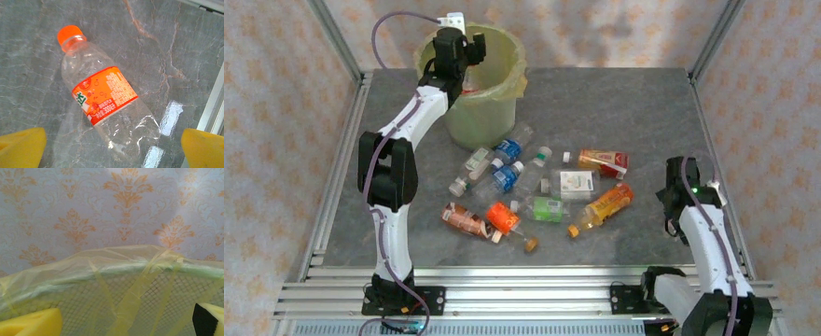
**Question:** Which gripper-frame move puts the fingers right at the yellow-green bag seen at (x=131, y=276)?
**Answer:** Right: 0.2 cm / up: 1.4 cm / forward: 1.5 cm.

